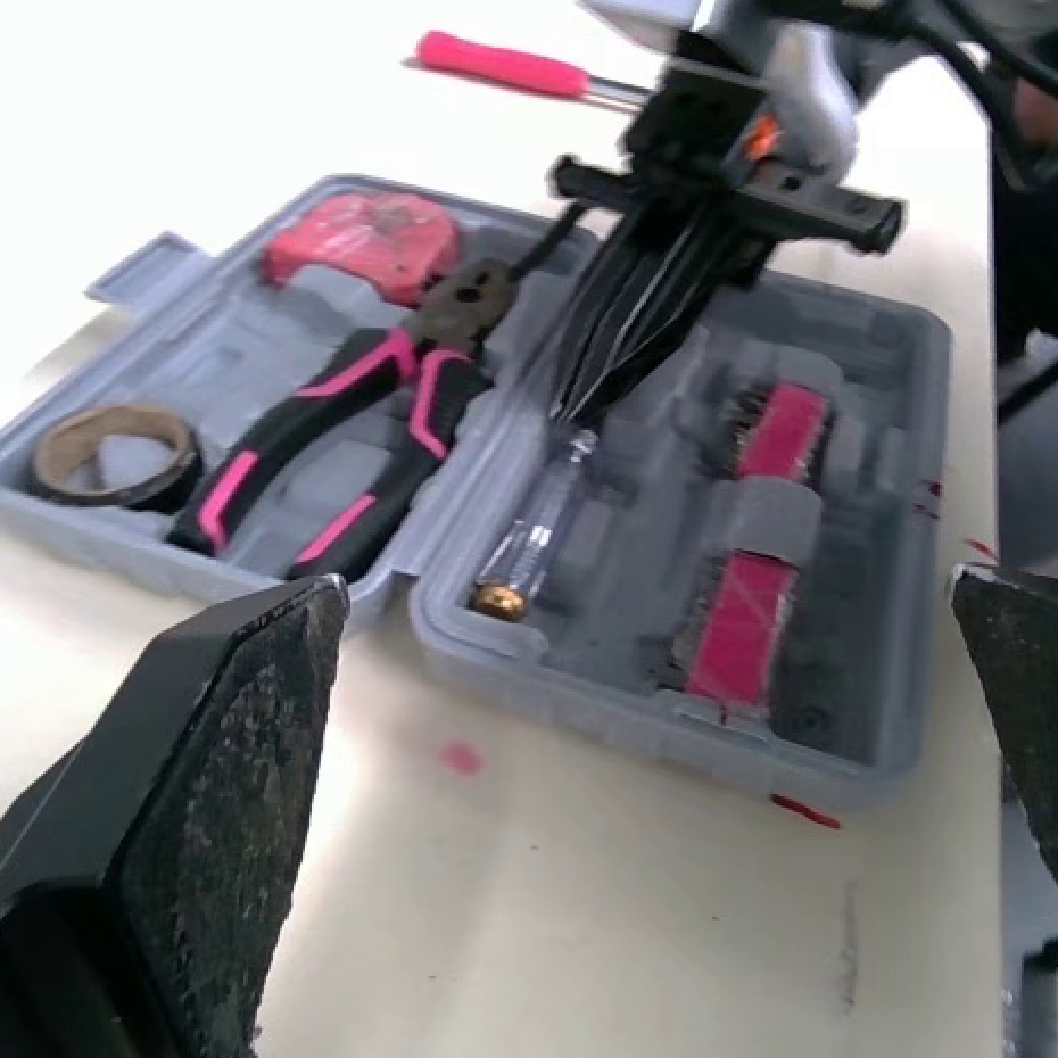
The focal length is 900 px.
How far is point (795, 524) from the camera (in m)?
0.234
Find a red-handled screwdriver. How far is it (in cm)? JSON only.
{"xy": [442, 51], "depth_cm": 47.3}
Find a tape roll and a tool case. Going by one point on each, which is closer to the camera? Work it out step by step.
Tape roll: at (69, 444), depth ~ 23.6 cm
Tool case: at (219, 342), depth ~ 28.1 cm
Comparison: 23.6 < 28.1
Closer to the camera: tape roll
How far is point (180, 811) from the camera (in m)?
0.061
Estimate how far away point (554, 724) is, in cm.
20.5
